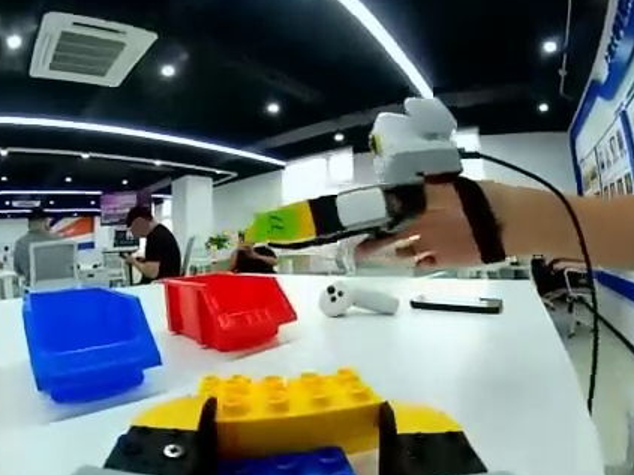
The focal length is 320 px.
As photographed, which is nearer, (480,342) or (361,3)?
(480,342)

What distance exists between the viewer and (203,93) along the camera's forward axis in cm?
324.9

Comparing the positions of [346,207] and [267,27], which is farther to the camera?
[267,27]

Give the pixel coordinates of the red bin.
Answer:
(225, 307)

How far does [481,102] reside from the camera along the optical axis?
3357 millimetres

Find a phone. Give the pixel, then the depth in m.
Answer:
(456, 303), 0.499 m

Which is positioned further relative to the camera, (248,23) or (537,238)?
(248,23)

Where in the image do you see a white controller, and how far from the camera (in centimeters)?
(355, 298), 50.2 centimeters

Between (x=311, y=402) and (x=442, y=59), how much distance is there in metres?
3.561

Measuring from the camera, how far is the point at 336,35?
2.526m

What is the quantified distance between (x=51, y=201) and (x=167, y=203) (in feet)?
8.185

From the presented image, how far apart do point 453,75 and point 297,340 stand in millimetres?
3710

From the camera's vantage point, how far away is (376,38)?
2193 mm

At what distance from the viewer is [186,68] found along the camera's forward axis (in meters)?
2.668

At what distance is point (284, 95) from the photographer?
3.630m

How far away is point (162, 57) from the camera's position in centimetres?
238.8

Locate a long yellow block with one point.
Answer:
(288, 408)

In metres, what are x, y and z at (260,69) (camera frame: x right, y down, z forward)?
(-0.563, -1.794, 2.993)

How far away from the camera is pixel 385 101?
3.949m

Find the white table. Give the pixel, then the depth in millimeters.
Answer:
(490, 388), 211 millimeters

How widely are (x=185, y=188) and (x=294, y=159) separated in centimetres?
217.2

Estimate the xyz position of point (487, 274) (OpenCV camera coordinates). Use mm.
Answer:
(1248, 251, 2056)
